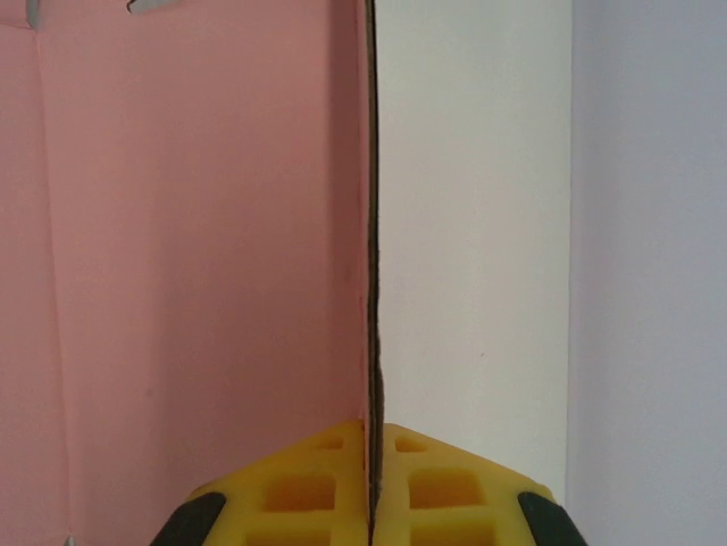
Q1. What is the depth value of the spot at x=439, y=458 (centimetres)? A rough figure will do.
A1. 7 cm

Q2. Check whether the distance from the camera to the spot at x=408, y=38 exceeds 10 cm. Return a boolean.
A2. true

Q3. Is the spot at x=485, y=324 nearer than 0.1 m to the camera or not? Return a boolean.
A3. false

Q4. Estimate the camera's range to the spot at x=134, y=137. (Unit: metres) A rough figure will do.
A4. 0.15 m

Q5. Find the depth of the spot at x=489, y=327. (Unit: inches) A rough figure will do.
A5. 13 in

